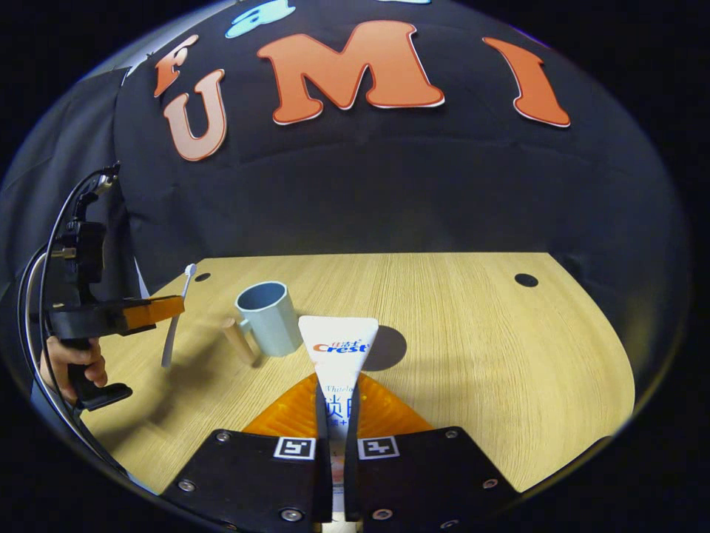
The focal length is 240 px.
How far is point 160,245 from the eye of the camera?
64.4 centimetres

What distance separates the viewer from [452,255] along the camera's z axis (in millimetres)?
503

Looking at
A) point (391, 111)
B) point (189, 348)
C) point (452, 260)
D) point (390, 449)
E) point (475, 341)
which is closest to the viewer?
point (390, 449)

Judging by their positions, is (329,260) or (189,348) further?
(329,260)

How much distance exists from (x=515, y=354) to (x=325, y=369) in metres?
0.265

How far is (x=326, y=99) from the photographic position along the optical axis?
351 mm

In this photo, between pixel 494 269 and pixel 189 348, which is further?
pixel 494 269

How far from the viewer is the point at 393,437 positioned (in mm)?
65

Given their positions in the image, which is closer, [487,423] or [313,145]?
[487,423]

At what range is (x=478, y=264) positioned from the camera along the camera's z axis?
1.489 feet

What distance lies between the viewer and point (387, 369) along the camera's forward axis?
26.3 centimetres

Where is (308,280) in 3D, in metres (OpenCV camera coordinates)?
(-0.097, 0.034, 0.485)

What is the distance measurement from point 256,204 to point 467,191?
1.622 feet

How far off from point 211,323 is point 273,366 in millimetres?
193

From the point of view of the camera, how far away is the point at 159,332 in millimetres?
352

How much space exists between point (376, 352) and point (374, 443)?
0.235 m

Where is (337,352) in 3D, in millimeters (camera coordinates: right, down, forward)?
(-10, 58, 134)

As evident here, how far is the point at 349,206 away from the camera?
50.5 cm

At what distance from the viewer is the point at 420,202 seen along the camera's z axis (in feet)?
1.517

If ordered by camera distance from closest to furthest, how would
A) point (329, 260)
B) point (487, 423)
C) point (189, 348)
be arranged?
point (487, 423)
point (189, 348)
point (329, 260)

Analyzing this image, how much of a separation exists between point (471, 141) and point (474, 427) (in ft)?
1.626

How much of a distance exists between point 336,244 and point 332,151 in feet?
0.833

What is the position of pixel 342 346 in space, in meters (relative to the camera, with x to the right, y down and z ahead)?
(-0.007, 0.055, 0.137)
